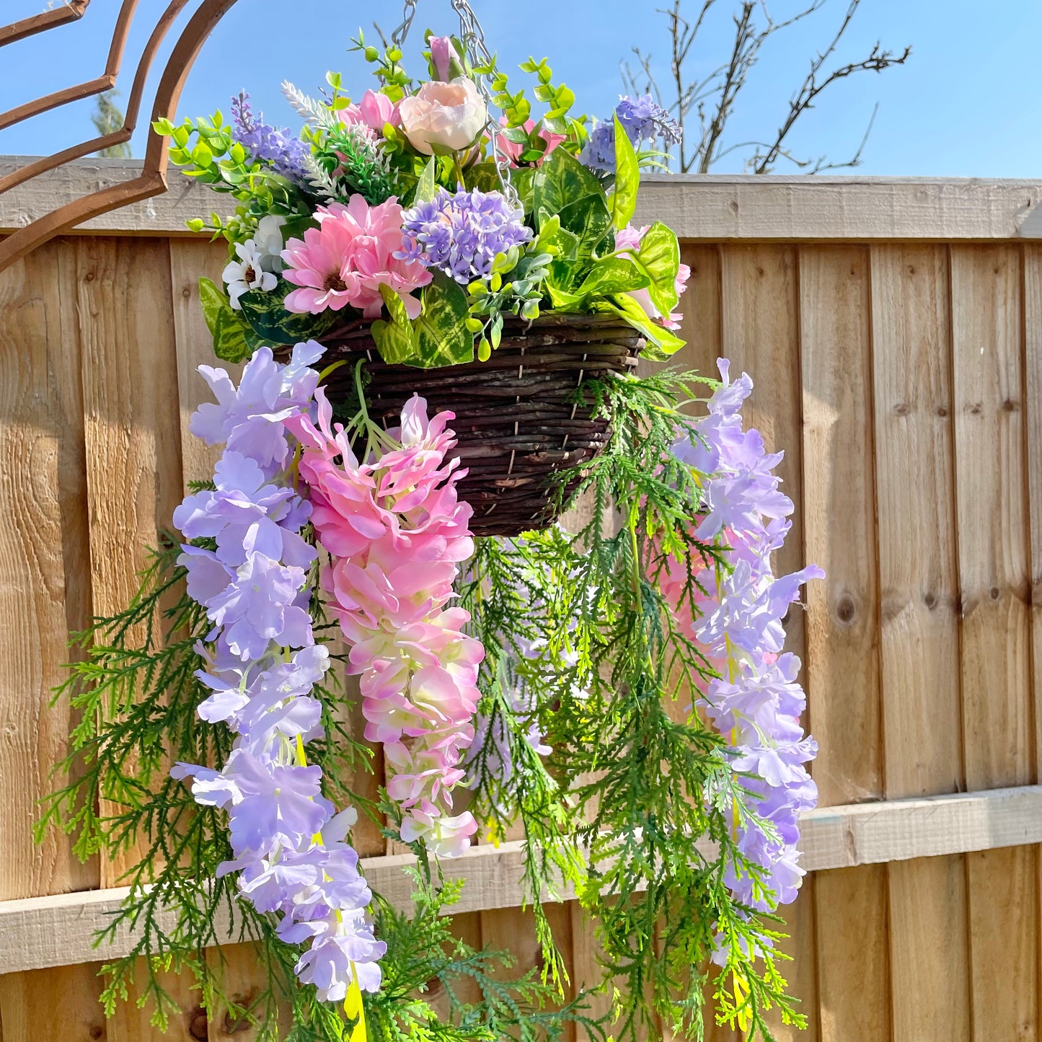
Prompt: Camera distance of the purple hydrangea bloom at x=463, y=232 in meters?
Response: Approximately 1.12 metres.

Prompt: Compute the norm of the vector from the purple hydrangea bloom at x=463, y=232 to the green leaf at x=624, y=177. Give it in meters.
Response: I get 0.18 metres.

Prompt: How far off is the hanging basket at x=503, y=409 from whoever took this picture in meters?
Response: The depth is 1.21 metres.

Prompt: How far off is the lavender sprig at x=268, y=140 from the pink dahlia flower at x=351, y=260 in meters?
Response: Straight line: 0.15 metres.

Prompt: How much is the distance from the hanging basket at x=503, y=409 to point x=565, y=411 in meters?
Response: My estimate is 0.06 metres.

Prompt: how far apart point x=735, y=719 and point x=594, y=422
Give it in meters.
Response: About 0.31 metres.

